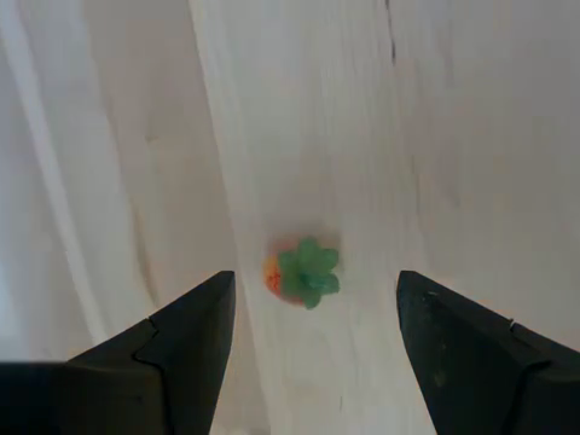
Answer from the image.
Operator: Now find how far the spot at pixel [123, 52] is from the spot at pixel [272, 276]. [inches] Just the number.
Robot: 4.6
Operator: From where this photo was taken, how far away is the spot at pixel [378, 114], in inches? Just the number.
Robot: 6.1
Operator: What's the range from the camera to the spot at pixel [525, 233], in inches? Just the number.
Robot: 6.1
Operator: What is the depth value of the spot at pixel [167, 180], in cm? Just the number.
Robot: 18.1
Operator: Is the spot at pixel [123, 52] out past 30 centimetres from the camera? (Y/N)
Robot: N.
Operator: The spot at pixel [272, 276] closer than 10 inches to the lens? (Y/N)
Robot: Y.
